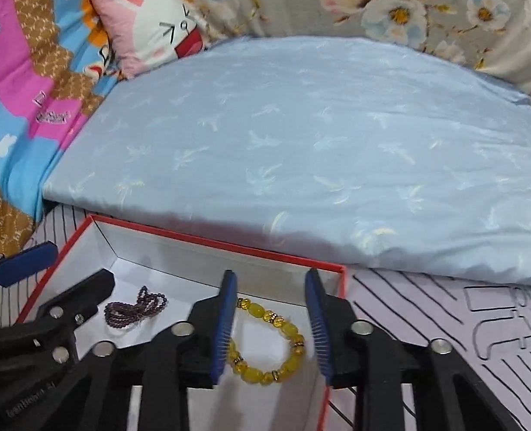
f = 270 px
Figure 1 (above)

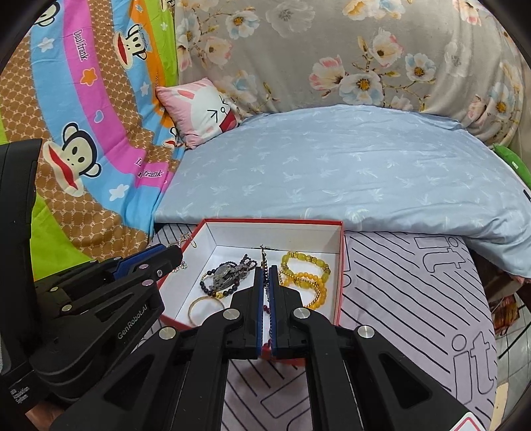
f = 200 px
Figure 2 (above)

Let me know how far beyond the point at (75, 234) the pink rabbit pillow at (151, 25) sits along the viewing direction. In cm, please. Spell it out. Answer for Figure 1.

Thirty-nine centimetres.

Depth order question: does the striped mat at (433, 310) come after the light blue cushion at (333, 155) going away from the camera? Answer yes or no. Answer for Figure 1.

No.

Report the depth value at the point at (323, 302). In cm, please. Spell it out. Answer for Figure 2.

Twenty-five centimetres.

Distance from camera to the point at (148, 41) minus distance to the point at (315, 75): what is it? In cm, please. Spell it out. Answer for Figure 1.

Eight centimetres.

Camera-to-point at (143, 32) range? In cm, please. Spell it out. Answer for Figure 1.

Fifty-eight centimetres.

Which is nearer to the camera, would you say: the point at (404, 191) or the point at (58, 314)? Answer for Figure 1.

The point at (58, 314).

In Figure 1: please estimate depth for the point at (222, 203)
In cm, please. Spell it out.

Twenty-six centimetres.

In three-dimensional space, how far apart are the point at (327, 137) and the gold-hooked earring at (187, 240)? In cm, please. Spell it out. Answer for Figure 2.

Fifty-six centimetres.

